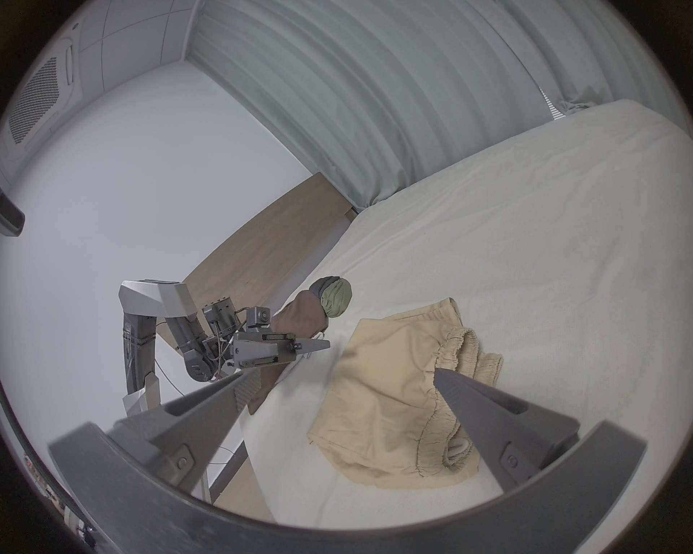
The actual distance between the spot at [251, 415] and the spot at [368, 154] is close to 1.450 meters.
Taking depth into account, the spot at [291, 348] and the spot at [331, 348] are 0.175 meters apart.
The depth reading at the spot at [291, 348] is 0.289 meters.
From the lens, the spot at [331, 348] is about 0.444 meters away.
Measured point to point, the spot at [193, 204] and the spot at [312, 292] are 0.941 meters apart.
